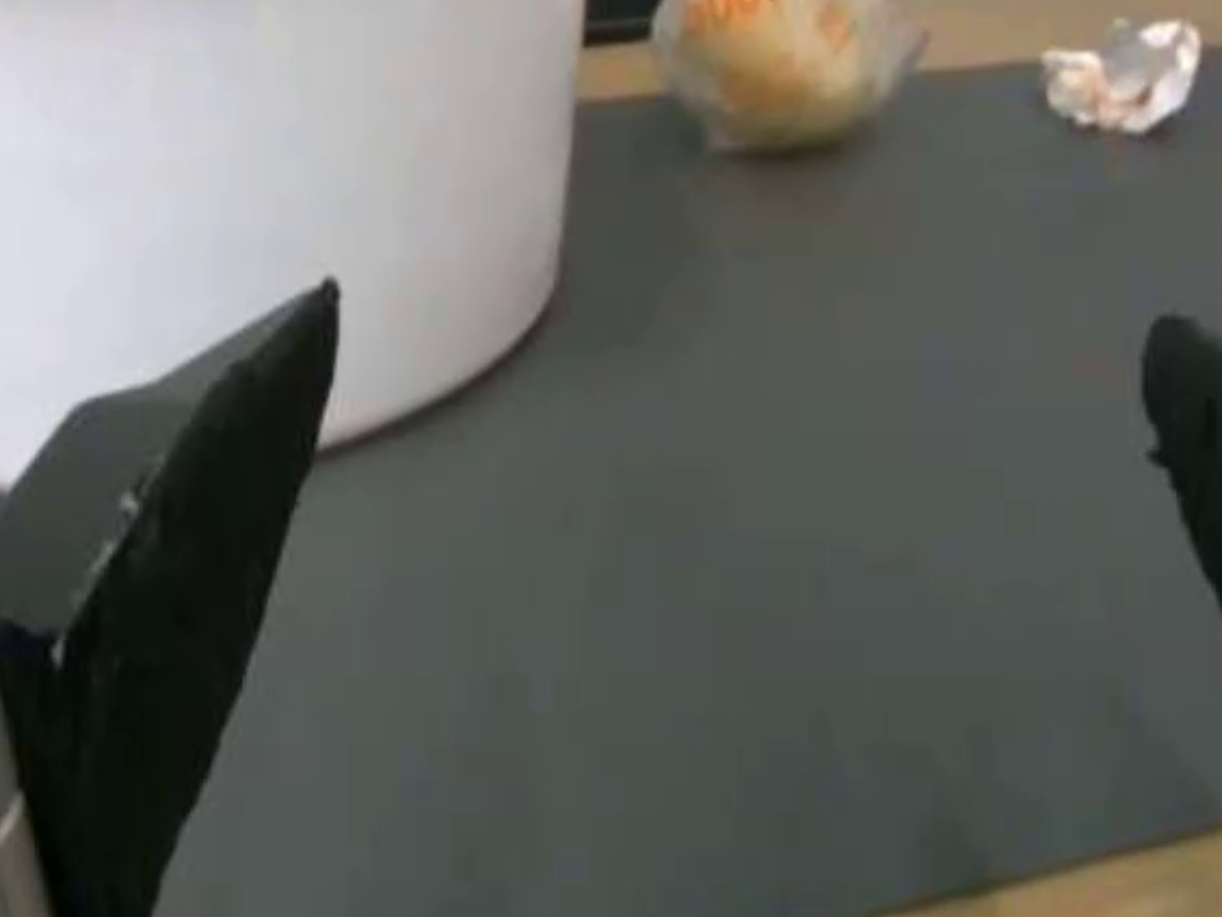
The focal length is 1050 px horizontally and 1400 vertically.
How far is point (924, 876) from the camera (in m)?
0.144
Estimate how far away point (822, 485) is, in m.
0.221
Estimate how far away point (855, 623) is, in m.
0.185
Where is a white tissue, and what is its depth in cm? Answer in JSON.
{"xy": [1123, 89], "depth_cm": 41.4}
